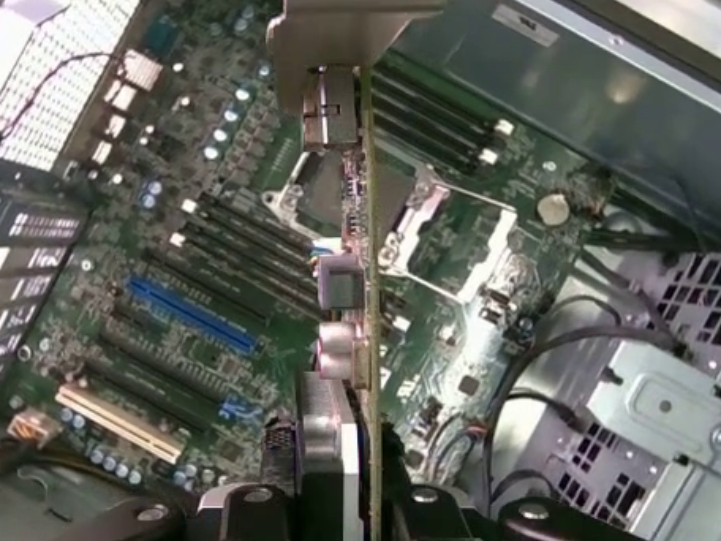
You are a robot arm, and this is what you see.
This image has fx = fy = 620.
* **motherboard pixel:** (195,190)
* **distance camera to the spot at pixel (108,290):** 38 cm
